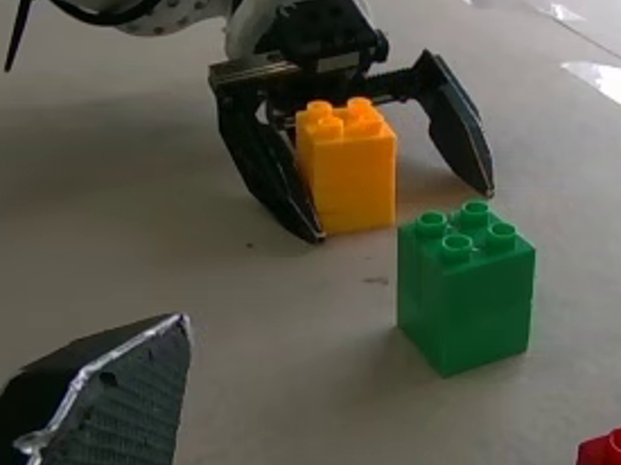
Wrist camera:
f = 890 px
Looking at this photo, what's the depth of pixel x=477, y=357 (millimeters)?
Somewhere near 270 mm.
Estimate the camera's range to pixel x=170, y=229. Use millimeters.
Approximately 354 mm.
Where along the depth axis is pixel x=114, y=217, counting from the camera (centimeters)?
36.5 cm.
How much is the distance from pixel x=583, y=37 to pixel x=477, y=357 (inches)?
Somewhere around 13.2 in.
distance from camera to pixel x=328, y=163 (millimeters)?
It's roughly 332 mm from the lens.
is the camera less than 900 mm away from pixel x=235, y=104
Yep
